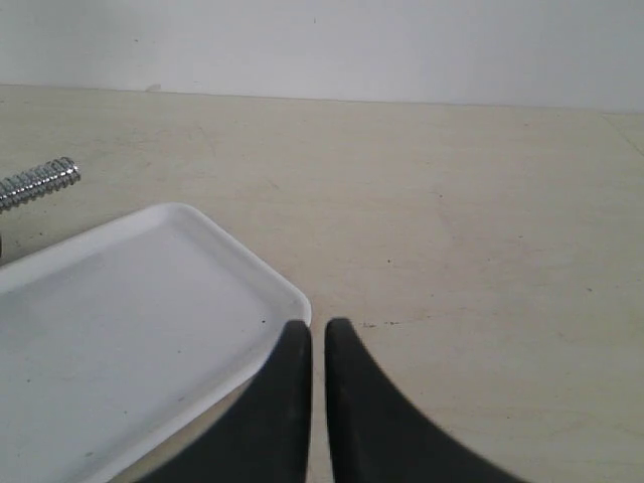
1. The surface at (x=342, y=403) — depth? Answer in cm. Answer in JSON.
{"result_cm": 8.2}
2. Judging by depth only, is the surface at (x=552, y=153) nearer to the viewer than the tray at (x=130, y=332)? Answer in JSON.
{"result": false}
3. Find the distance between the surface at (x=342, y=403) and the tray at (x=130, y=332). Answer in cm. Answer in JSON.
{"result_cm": 30.2}
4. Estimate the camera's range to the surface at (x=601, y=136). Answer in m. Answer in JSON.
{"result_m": 0.654}
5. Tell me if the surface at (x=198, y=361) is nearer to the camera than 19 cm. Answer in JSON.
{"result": false}
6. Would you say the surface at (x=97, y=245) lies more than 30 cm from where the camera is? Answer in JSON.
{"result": true}
